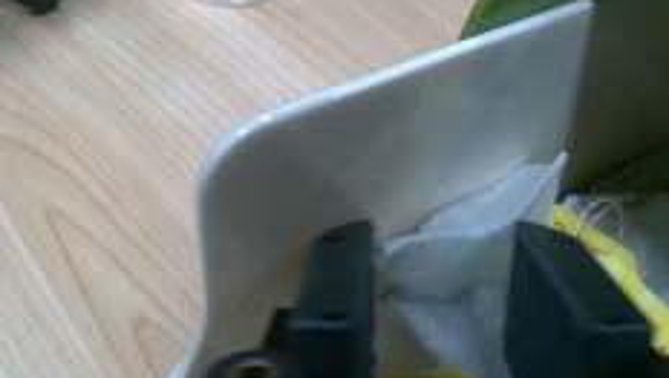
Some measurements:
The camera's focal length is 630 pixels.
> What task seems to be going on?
Picking up a tea bag
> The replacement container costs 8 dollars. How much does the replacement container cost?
8 dollars
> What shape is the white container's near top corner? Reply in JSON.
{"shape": "rounded"}
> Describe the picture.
Two black gripper fingers reach into a white container holding what look like pale paper tea bags and yellow tags, on a light wood-grain surface.
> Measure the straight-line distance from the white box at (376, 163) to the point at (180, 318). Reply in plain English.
That's roughly 11.8 centimetres.
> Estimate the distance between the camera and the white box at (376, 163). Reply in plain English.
Maybe 8.7 centimetres.
